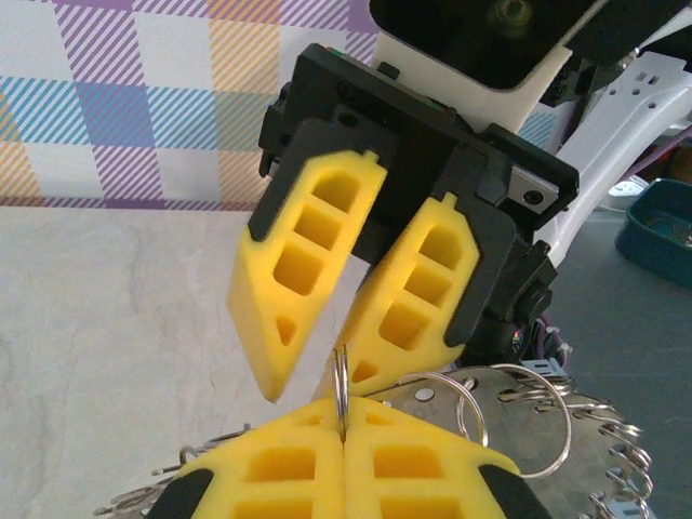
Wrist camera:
Give the depth of pixel (440, 450) relative to the camera. Measure in millimeters. Roughly is fine. Reply in plain English. Answer: The distance from the camera to pixel (440, 450) is 69 millimetres.
Which is closer: pixel (537, 353), pixel (58, 128)? Reply in plain English. Answer: Looking at pixel (537, 353) and pixel (58, 128), what sits nearer the lens is pixel (537, 353).
need distance pixel (440, 450) to pixel (331, 424)
Measure in millimeters. Roughly is fine. Reply in plain English. Answer: The straight-line distance between pixel (440, 450) and pixel (331, 424) is 20 millimetres.
Is pixel (686, 318) less than 920 millimetres from the camera? Answer: Yes.
What's the range from the camera to pixel (331, 424) in millimeters? Roughly is fine. Reply in plain English. Answer: The depth at pixel (331, 424) is 77 millimetres.
does pixel (151, 457) sit further than 170 millimetres away from the lens Answer: Yes.
Can you tell if pixel (58, 348) is more than 700 millimetres away from the camera? Answer: No.
